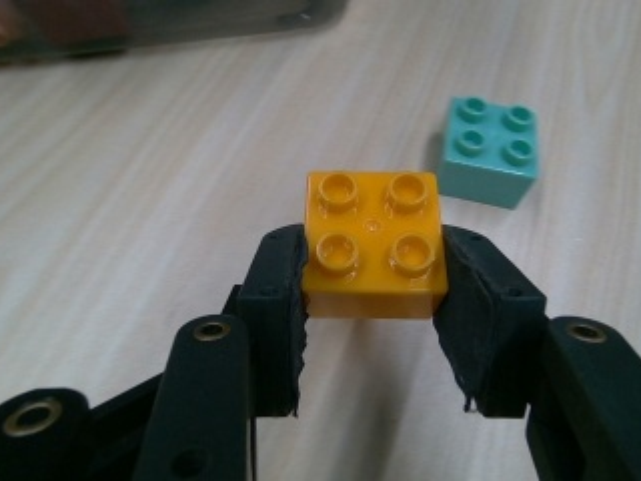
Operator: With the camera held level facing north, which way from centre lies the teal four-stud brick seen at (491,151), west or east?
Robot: east
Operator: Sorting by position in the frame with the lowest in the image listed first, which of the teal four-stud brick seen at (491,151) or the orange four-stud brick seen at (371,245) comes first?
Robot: the orange four-stud brick
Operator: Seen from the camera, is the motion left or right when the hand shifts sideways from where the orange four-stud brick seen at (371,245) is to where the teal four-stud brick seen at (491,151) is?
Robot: right
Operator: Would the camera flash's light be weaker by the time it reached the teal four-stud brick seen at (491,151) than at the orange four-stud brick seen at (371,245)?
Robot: yes
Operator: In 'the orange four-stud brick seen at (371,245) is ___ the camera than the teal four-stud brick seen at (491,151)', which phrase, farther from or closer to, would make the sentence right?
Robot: closer to
